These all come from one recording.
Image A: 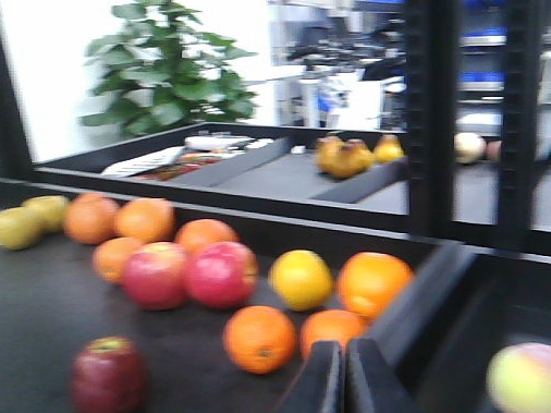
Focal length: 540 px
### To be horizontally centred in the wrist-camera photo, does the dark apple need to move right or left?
right

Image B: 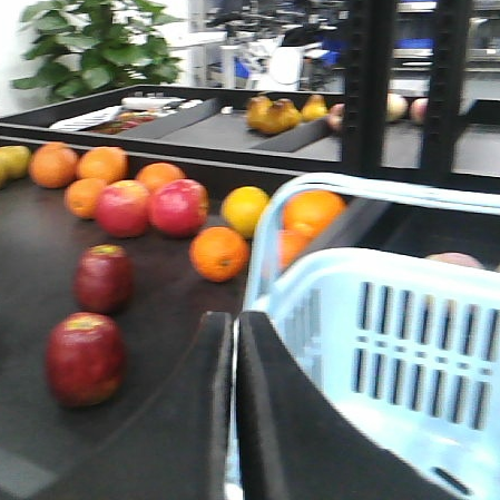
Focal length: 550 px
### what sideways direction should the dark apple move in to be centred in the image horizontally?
right

